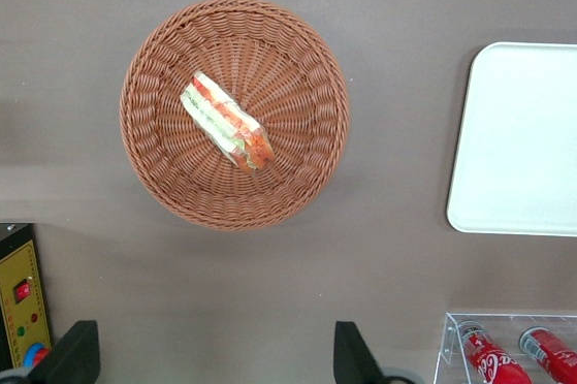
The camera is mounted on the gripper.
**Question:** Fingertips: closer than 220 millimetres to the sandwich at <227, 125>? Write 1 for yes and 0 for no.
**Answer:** 0

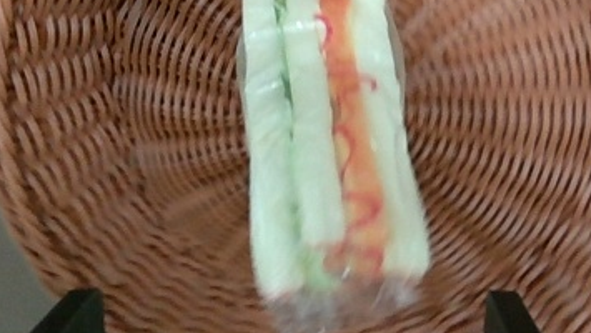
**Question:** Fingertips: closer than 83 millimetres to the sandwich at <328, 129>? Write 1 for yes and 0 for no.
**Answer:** 1

